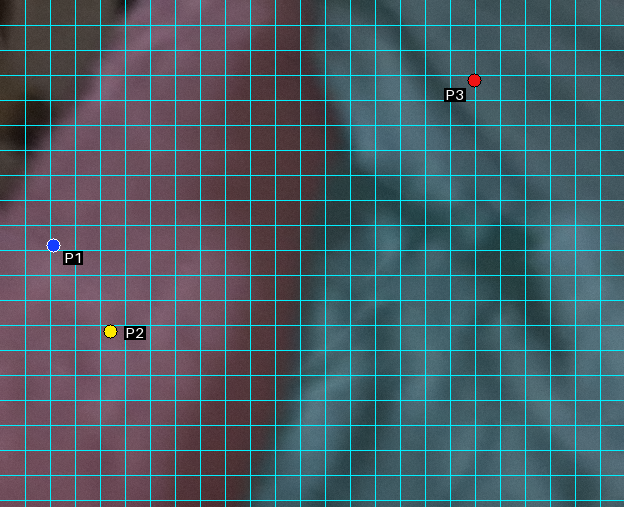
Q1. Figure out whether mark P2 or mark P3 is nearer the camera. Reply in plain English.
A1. Looks like mark P2.

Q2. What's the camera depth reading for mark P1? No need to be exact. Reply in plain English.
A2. I'd say 23 cm.

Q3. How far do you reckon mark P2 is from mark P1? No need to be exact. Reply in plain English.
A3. Just about 5 cm.

